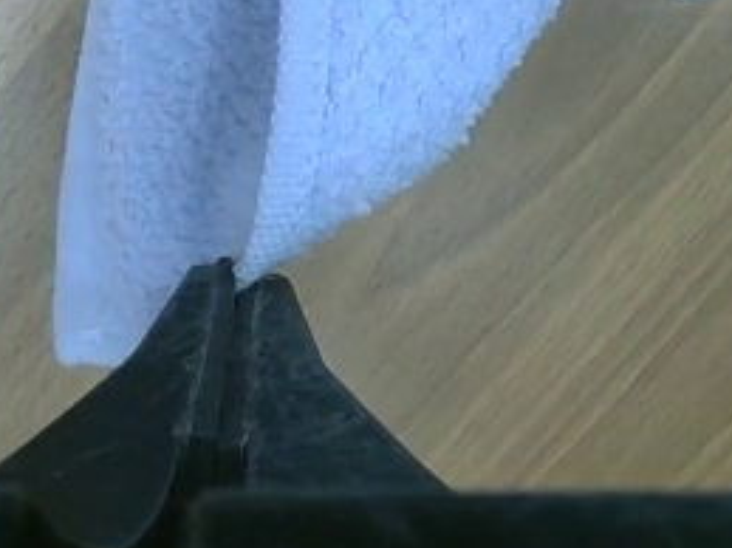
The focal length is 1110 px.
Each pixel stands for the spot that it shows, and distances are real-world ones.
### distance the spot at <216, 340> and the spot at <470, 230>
11.1 centimeters

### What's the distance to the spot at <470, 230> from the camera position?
21.7 centimeters

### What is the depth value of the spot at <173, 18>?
16.9 centimeters

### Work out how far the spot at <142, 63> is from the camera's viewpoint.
16.9 centimeters

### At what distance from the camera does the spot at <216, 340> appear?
11.3 centimeters

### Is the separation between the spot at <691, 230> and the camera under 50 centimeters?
yes

